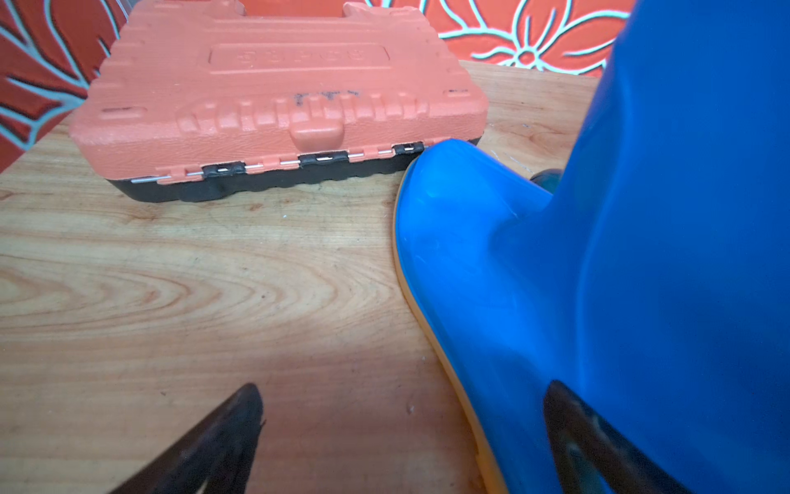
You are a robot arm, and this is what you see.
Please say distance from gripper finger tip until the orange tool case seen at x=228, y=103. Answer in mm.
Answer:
203mm
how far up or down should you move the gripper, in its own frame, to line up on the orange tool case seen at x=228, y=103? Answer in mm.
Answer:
up 80mm
